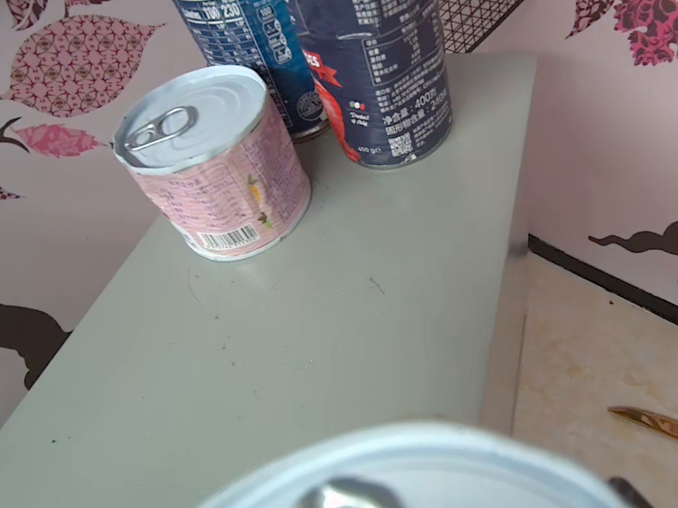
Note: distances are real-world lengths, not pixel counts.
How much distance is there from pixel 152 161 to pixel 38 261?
18.97 inches

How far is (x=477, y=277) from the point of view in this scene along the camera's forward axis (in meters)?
0.199

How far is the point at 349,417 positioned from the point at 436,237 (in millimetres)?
91

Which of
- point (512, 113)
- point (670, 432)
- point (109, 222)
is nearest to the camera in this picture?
point (512, 113)

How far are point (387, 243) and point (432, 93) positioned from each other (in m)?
0.080

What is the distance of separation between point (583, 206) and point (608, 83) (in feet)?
0.542

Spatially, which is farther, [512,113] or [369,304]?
[512,113]

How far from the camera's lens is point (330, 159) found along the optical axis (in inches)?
11.16

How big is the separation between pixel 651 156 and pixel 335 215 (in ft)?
1.277

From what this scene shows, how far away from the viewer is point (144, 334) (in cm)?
24.2

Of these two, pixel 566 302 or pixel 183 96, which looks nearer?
pixel 183 96

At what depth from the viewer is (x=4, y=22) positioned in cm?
50.1

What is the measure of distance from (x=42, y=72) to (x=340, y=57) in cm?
45.2

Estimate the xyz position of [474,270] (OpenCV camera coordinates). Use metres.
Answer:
(0.064, 0.007, 0.202)

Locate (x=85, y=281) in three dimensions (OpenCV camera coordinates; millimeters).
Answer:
(-322, 34, 665)

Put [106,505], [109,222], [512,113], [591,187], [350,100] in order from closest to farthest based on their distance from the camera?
[106,505] < [350,100] < [512,113] < [591,187] < [109,222]

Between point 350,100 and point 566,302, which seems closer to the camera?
point 350,100

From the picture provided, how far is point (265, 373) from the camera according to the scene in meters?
0.206

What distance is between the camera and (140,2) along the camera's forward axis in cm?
56.4

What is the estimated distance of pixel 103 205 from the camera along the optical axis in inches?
25.03

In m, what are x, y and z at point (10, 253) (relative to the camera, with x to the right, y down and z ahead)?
(-0.365, -0.001, 0.595)

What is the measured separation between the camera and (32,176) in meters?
0.575

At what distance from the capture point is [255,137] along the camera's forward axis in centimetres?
21.8
